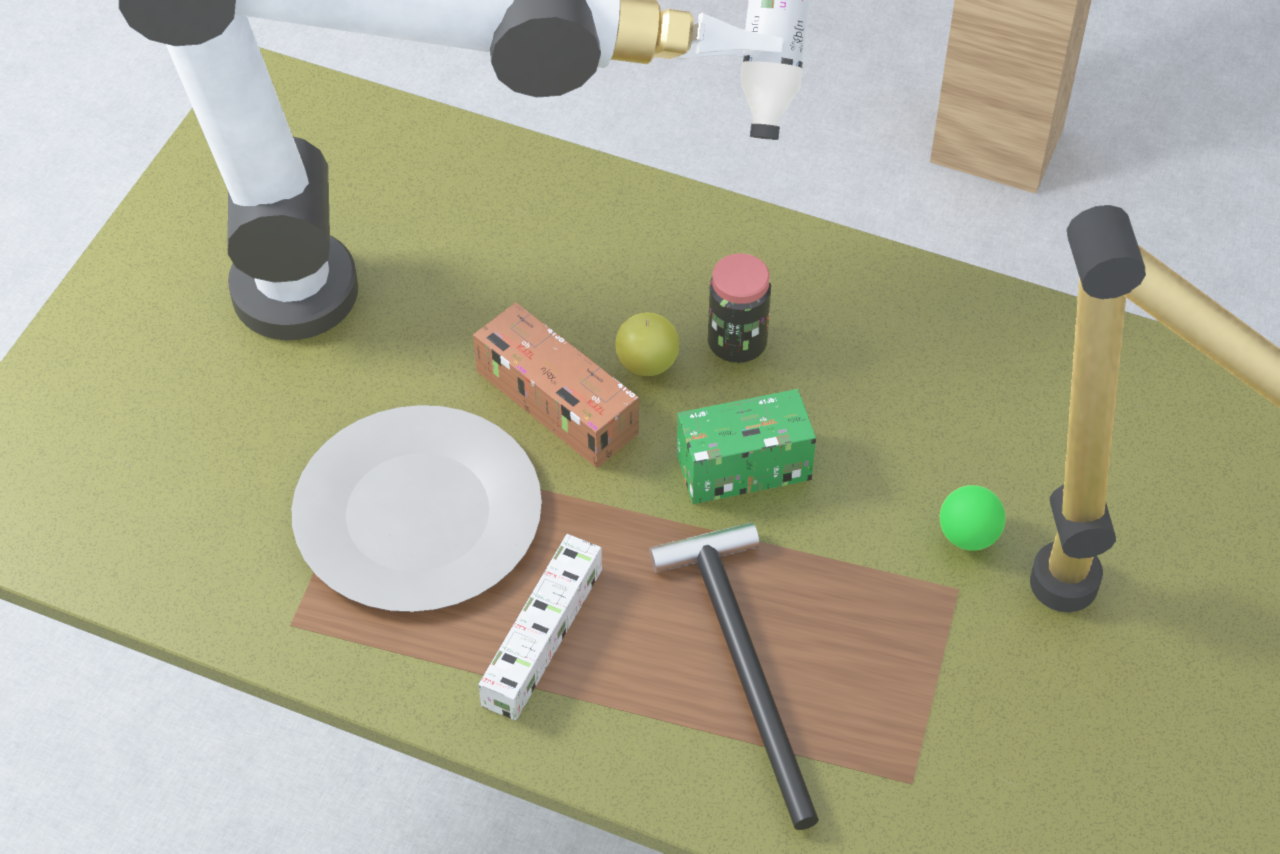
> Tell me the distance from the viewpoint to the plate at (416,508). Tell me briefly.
2.27 m.
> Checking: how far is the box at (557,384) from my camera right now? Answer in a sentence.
It's roughly 2.29 m from the lens.
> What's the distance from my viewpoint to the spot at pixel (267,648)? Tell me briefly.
Somewhere near 2.18 m.
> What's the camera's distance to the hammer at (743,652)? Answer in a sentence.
It's roughly 2.14 m from the lens.
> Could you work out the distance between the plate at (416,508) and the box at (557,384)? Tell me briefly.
~0.20 m
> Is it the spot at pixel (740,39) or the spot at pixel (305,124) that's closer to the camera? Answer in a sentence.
The spot at pixel (740,39) is closer to the camera.
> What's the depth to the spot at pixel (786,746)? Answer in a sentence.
Its depth is about 2.08 m.
